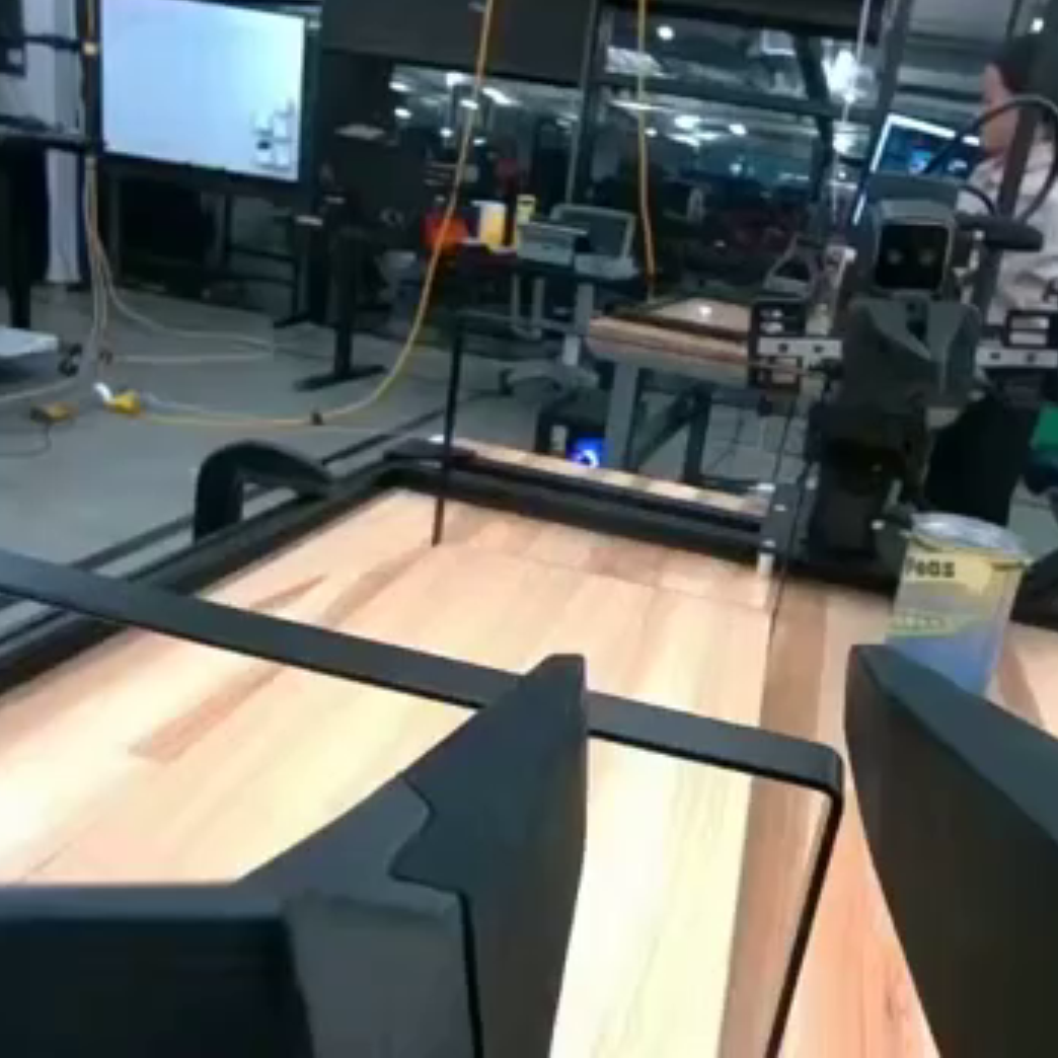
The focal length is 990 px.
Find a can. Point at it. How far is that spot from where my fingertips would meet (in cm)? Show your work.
Where the fingertips would meet: at (715, 695), depth ≈ 11.0 cm
Can: at (962, 573), depth ≈ 55.2 cm
Ahead = object depth − fingertip depth = 55.2 − 11.0 = 44.2 cm
Right of the fingertips ≈ 18.0 cm
Down from the fingertips ≈ 0.9 cm
Straight-line distance = √(ahead² + right² + down²) = √(44.2² + 18.0² + 0.9²) = 47.7 cm
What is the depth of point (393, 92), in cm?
407.3
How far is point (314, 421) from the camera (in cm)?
407.2
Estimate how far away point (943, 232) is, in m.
0.580
